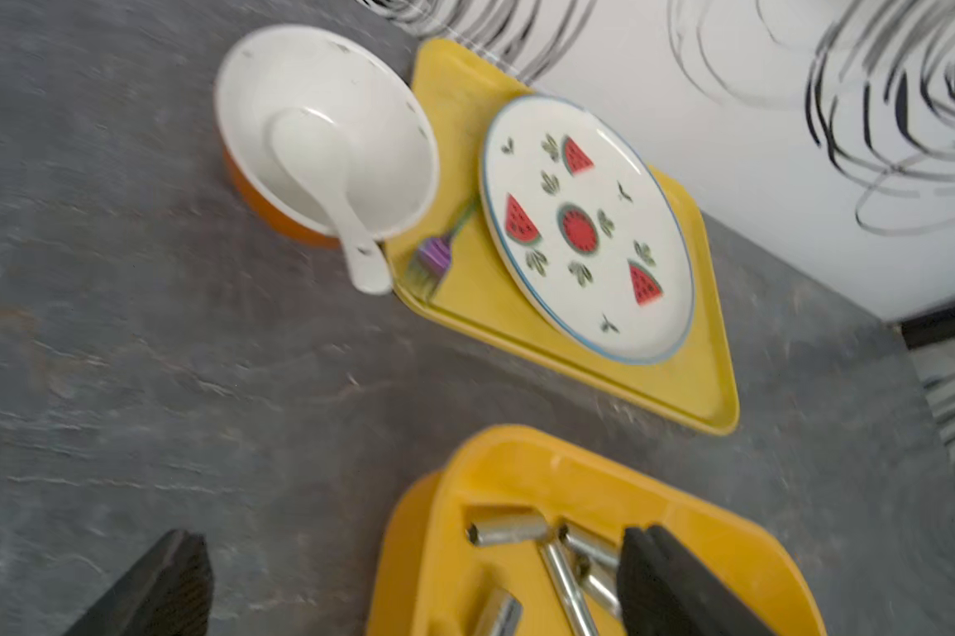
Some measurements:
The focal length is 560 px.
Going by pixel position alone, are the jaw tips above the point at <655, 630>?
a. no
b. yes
b

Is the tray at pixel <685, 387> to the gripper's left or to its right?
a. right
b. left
a

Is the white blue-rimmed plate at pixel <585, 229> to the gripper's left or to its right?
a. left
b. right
b

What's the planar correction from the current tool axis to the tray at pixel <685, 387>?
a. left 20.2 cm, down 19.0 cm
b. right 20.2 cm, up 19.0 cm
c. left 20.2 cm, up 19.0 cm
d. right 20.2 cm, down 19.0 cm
d

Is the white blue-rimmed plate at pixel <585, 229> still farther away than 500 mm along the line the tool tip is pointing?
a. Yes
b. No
b

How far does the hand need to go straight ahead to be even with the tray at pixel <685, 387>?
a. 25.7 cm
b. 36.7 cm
a

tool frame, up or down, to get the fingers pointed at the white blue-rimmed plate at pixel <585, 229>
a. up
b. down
b

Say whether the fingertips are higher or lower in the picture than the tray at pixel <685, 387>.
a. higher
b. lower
b

